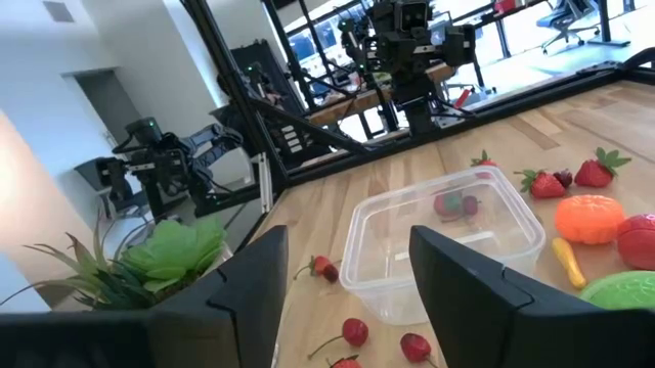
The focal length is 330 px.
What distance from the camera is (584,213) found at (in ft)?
0.96

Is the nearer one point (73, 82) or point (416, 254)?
point (416, 254)

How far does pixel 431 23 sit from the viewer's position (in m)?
0.61

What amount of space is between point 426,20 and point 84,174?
146.01 inches

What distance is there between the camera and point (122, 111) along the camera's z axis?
396.2 cm

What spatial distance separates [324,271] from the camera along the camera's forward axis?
1.367 feet

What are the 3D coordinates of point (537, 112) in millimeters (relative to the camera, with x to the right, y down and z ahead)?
(403, -134, 634)

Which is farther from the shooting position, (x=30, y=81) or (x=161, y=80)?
(x=161, y=80)

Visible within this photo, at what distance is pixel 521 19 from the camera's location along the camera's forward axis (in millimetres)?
4155

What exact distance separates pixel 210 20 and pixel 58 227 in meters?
3.09

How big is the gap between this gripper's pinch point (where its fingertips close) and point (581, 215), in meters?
0.28

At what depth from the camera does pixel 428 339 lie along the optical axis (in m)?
0.28

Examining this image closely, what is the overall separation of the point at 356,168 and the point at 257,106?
0.27m

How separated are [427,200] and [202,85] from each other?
160.35 inches

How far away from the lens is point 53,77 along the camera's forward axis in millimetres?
3279

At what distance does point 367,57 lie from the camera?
1.743 feet

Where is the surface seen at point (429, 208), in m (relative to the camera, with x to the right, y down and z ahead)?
(0.127, 0.031, 0.414)

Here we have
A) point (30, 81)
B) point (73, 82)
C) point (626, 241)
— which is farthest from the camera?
point (73, 82)

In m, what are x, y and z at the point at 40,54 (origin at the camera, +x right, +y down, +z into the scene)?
(-2.798, -1.254, 3.230)

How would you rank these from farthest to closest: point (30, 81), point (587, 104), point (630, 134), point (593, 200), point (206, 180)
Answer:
1. point (30, 81)
2. point (206, 180)
3. point (587, 104)
4. point (630, 134)
5. point (593, 200)

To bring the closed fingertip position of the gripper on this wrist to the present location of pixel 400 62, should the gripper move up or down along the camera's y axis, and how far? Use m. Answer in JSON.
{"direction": "up", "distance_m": 0.209}

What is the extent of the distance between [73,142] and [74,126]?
0.19 m

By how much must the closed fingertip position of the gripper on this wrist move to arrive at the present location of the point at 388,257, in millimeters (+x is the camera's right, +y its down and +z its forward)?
(65, 73, 304)

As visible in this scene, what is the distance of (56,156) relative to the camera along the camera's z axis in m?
3.06

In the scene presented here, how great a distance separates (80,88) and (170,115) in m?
0.93

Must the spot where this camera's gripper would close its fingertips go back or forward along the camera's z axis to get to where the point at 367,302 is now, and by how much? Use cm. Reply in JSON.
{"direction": "forward", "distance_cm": 17.9}

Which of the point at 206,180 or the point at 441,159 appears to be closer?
the point at 441,159
